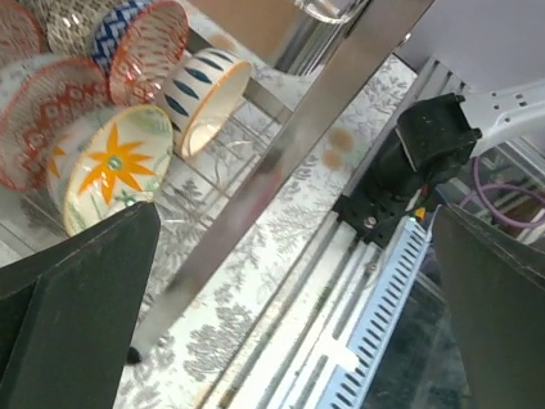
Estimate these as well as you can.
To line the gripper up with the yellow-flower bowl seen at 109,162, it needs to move seventeen centimetres left.
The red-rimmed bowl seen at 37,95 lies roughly thirty centimetres from the fingertips.
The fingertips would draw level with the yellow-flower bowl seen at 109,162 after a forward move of nineteen centimetres.
